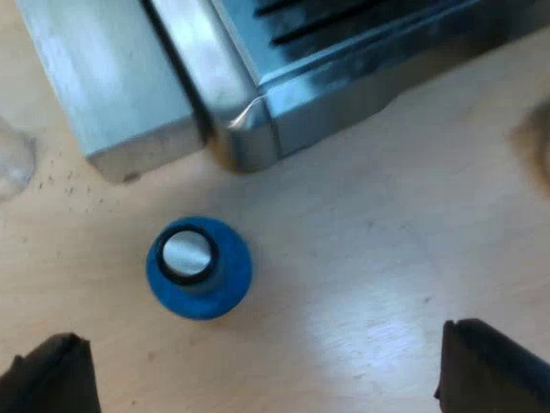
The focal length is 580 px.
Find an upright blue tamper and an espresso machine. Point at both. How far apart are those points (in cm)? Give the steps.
Upright blue tamper: pixel (199, 267), depth ≈ 22.1 cm
Espresso machine: pixel (322, 67), depth ≈ 25.3 cm
Offset in the image plane ≈ 10.0 cm
Depth offset = 25.3 - 22.1 = 3.2 cm
Straight-line distance = √(offset in the image plane² + depth offset²) = √(10.0² + 3.2²) = 10.5 cm
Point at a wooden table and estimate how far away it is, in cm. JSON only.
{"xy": [369, 238], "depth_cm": 29.4}
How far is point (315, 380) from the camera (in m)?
0.282
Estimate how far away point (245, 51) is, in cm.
25.2
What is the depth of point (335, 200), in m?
0.297
